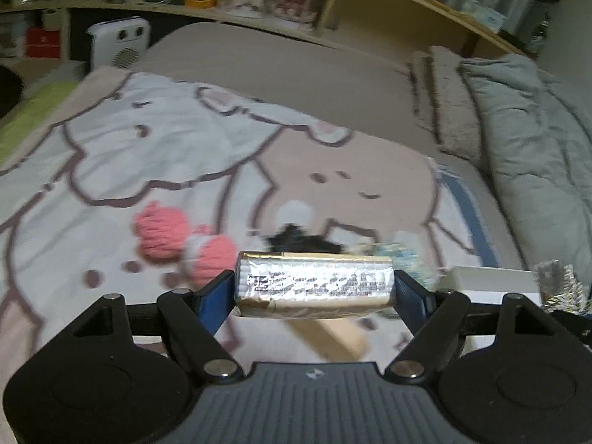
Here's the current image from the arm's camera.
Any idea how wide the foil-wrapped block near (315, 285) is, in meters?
0.028 m.
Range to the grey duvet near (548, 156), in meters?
0.604 m.
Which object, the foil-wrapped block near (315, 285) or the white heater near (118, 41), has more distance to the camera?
The white heater.
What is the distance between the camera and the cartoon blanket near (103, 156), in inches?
13.6 in.
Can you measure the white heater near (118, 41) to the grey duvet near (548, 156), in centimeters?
125.9 cm.
